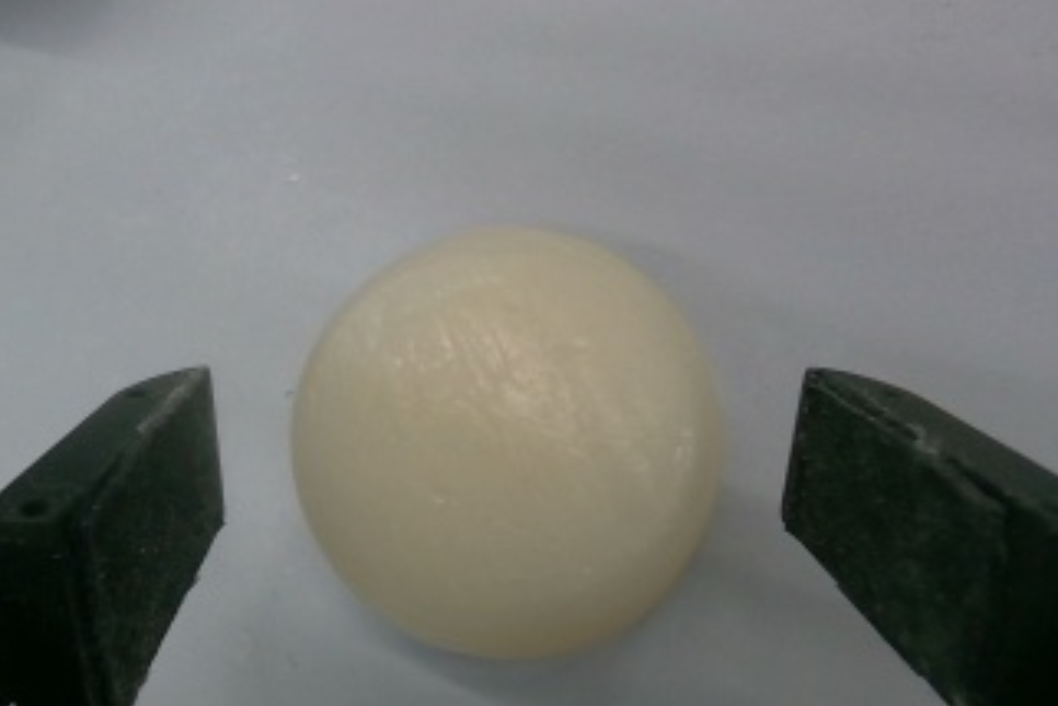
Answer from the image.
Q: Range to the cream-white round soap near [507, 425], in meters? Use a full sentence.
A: The cream-white round soap near [507, 425] is at a depth of 0.100 m.
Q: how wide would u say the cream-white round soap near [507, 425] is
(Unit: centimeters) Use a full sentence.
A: For the cream-white round soap near [507, 425], the width is 6.2 cm.
